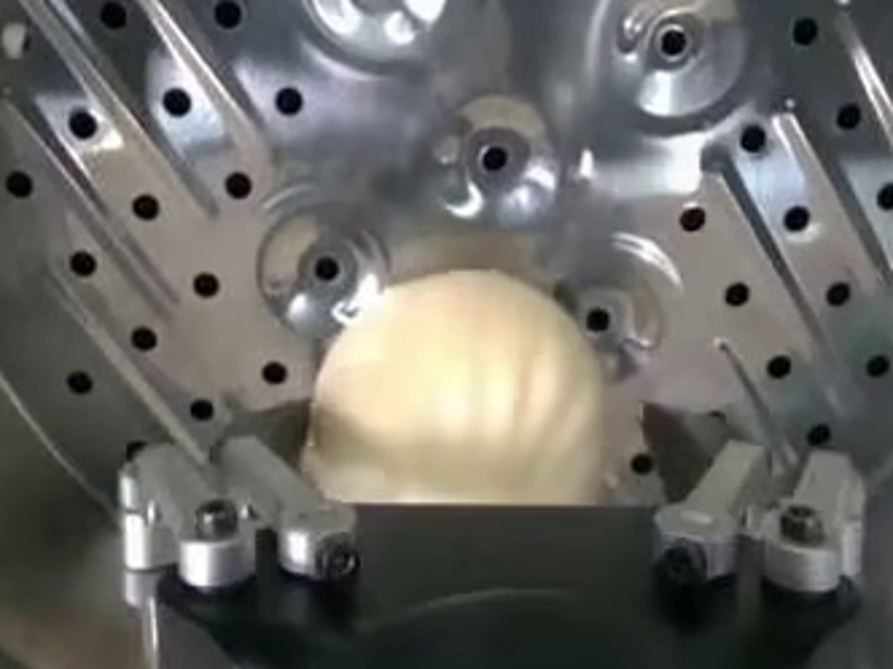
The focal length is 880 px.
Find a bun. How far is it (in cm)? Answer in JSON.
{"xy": [455, 388], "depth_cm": 20.0}
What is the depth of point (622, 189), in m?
0.226
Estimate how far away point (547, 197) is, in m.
0.225
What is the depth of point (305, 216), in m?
0.225
